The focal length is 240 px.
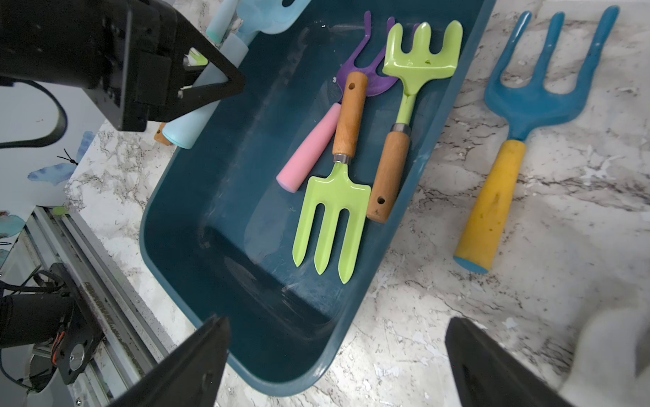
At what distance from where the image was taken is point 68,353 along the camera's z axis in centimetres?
33.9

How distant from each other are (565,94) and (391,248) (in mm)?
183

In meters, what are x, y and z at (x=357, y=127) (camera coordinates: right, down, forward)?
(0.031, -0.068, 0.228)

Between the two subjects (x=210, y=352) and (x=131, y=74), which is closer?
(x=210, y=352)

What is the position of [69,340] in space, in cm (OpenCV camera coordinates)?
(-35.7, 17.8, 34.6)

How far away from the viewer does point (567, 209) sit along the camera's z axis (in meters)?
0.17

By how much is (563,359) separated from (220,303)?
0.27 meters

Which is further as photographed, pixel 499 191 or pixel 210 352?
pixel 499 191

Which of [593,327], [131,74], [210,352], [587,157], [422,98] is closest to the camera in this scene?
[210,352]

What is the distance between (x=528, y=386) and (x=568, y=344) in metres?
0.15

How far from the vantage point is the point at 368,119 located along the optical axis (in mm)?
253

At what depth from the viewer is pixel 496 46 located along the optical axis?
8.83 inches

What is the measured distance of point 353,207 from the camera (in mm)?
224

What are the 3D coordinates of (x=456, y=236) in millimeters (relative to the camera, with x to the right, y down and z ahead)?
(112, 25, 200)

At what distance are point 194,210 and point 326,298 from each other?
193 millimetres

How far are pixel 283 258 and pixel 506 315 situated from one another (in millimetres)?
197

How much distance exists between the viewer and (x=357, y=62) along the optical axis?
273 millimetres

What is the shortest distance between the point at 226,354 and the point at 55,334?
43.5 centimetres

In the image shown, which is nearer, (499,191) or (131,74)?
(131,74)

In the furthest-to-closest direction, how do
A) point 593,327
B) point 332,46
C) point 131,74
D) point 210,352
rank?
point 332,46
point 593,327
point 131,74
point 210,352

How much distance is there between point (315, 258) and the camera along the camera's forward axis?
23.6 centimetres

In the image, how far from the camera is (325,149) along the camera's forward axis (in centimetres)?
25.6

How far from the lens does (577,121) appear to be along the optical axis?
18.5 cm
